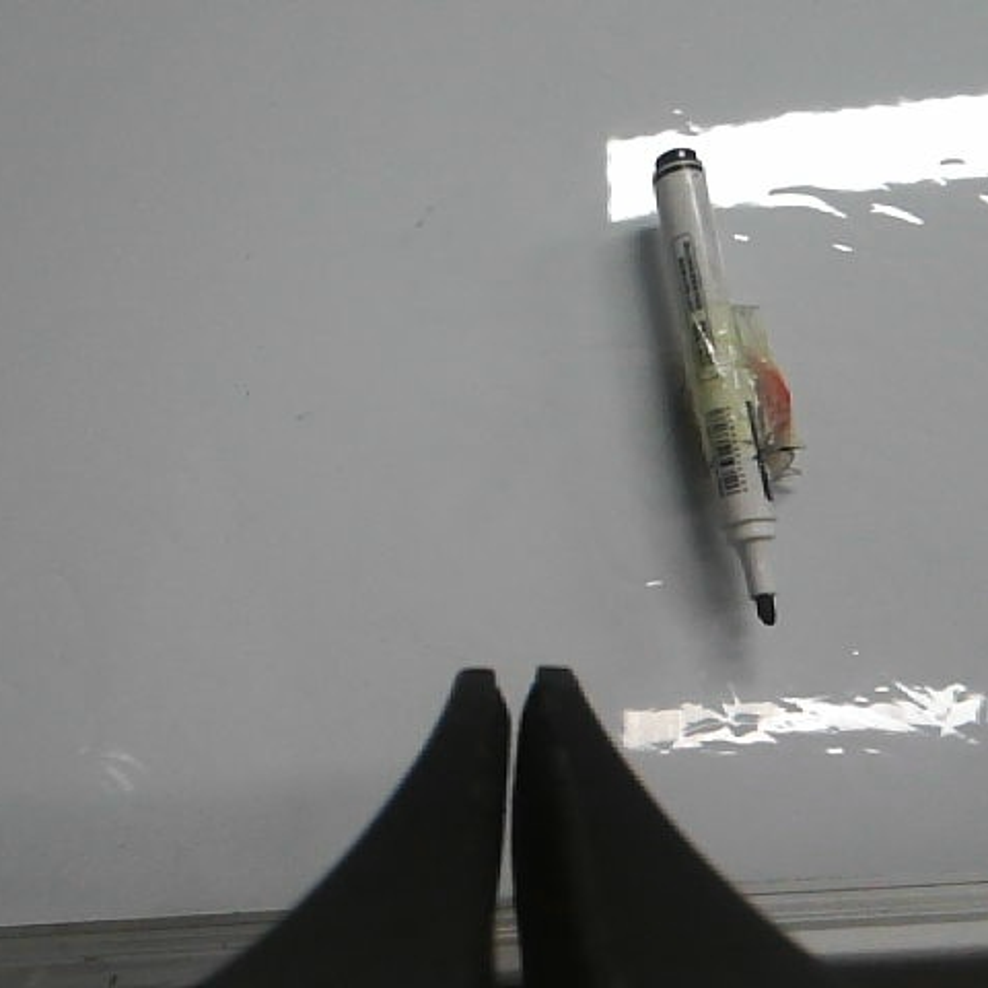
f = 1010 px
from the fingertips, is the marker under 8 cm away
a: Yes
b: No
b: No

